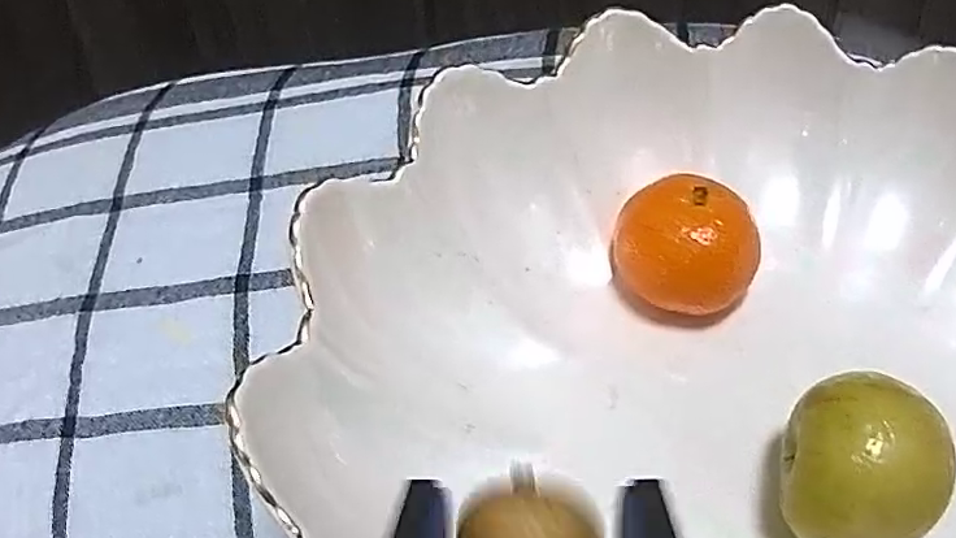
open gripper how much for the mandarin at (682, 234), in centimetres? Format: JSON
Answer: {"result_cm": 4.5}
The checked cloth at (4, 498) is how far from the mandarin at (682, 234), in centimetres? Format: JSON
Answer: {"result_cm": 22.8}
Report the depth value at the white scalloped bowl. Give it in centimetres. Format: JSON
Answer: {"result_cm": 25.5}
